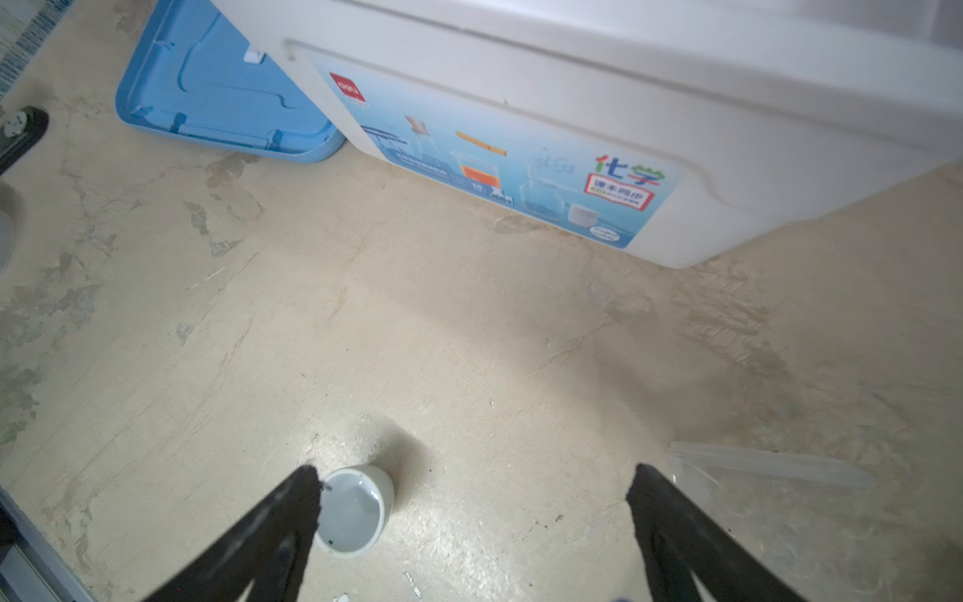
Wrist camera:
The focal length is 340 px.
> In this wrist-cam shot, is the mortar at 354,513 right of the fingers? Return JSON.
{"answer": false}
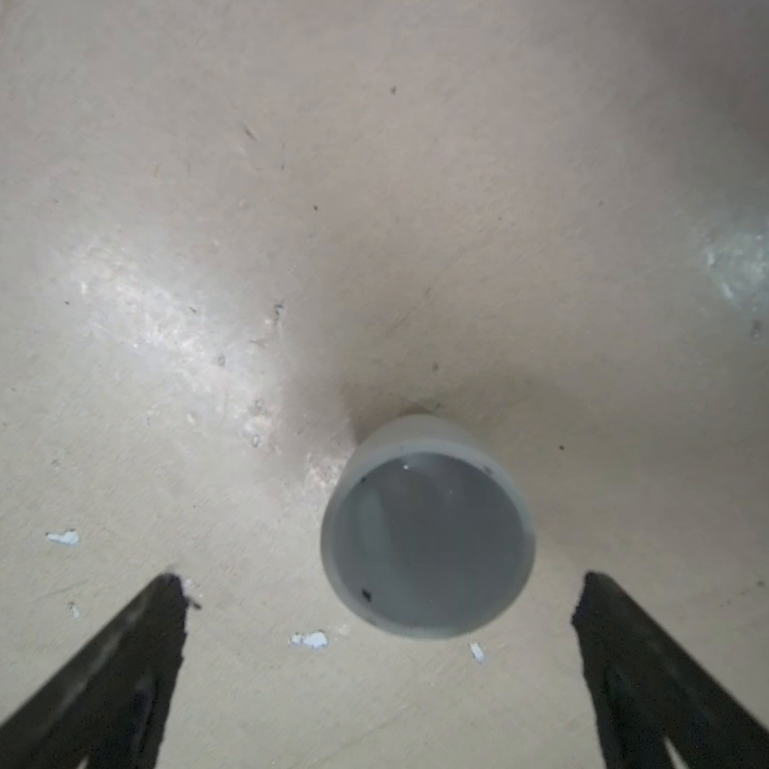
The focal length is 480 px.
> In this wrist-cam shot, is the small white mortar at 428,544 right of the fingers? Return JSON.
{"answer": true}
